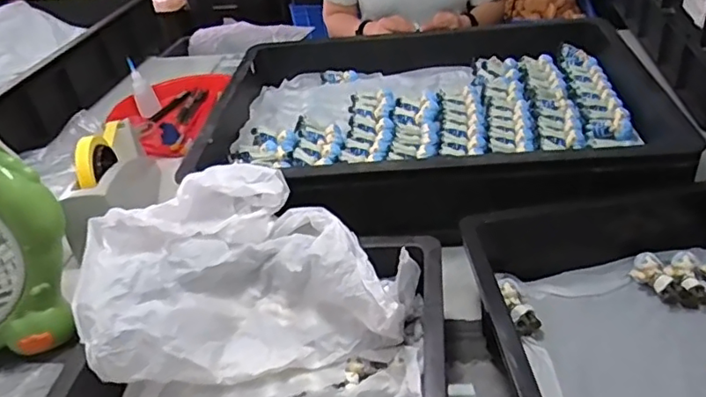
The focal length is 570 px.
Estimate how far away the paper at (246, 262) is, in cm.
56.1
